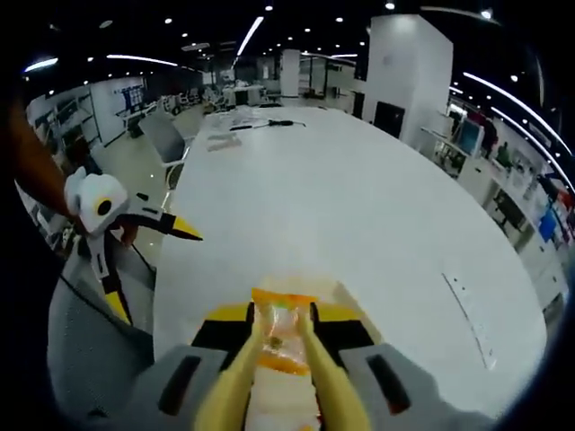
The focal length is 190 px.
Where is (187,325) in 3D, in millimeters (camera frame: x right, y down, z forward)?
(-151, 165, 235)

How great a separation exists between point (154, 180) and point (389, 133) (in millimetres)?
3303

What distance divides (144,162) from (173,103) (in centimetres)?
393.4

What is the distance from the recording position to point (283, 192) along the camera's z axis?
48.5cm

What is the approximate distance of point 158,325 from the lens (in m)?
0.225

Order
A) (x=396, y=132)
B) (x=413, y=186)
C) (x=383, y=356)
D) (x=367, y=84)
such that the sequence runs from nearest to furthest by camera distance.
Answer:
(x=383, y=356), (x=413, y=186), (x=396, y=132), (x=367, y=84)

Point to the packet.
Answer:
[282,328]

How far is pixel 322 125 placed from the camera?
1.015m

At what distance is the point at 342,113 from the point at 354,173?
1.158 metres

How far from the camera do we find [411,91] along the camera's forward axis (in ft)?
5.339

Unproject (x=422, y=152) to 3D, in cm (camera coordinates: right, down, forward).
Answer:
(223.5, -109.6, 228.7)

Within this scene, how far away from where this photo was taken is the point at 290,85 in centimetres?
493.0

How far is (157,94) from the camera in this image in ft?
13.651

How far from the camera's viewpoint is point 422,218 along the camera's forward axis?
0.428 metres

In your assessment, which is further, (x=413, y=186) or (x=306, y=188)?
(x=413, y=186)

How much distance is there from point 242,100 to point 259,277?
543.6cm

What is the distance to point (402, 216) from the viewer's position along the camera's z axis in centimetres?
42.9

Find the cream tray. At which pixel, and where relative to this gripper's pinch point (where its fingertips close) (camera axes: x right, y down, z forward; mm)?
(346, 296), offset (82, 59, 127)

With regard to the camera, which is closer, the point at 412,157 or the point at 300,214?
the point at 300,214
